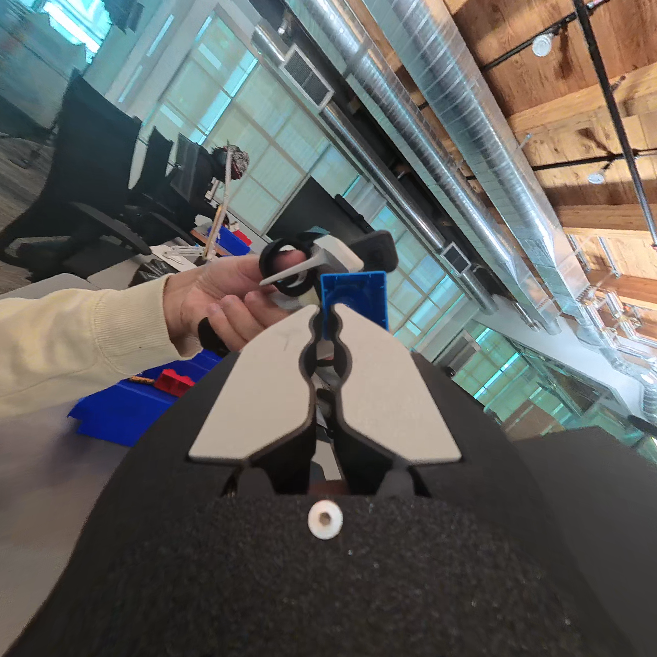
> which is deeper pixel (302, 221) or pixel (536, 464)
pixel (302, 221)
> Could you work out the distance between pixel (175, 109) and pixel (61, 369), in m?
5.50 m
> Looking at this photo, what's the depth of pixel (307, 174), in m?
4.90 m
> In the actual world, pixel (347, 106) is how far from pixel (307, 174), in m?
1.16 m
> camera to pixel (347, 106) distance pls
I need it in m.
4.18 m
